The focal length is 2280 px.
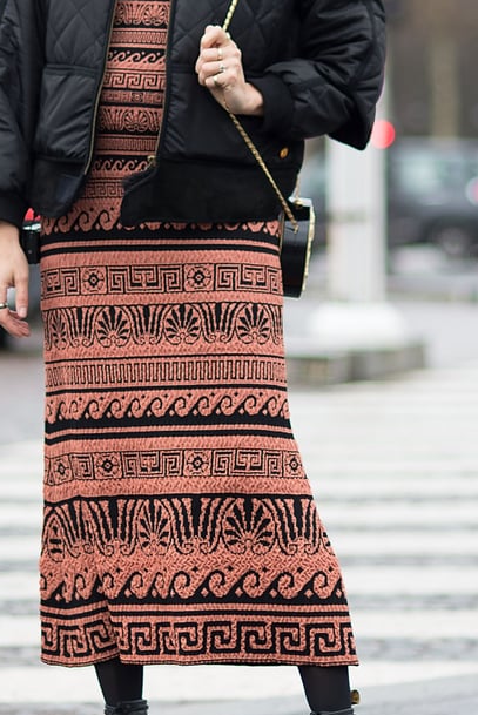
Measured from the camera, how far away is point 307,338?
45.3ft

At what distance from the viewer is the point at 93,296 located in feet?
12.7

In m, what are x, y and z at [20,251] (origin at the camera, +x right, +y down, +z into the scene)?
(-0.38, -0.18, 3.93)

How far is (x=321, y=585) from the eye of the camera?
3829 mm

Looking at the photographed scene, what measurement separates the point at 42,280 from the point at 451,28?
60.9 m

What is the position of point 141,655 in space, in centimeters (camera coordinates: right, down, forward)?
(-16, 50, 384)

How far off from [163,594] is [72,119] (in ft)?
2.65

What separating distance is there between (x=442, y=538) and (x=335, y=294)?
20.0 ft

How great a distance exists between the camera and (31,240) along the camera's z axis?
12.9 feet

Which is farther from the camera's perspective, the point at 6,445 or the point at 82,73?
the point at 6,445

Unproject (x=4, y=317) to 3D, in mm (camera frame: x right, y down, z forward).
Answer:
(-407, -69, 3951)

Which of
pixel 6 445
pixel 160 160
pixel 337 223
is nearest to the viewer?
pixel 160 160

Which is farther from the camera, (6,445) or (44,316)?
(6,445)

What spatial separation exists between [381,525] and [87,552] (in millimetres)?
3990

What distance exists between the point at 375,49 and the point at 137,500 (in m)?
0.88

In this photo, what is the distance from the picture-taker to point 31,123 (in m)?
3.86

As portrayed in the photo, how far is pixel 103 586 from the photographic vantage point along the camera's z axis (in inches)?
152

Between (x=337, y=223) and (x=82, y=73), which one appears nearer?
(x=82, y=73)

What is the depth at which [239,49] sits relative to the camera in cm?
378

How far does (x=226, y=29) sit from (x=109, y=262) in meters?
0.44

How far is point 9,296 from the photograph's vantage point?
156 inches

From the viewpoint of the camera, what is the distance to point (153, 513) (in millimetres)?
3823

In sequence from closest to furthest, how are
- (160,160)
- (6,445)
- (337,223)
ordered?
(160,160), (6,445), (337,223)
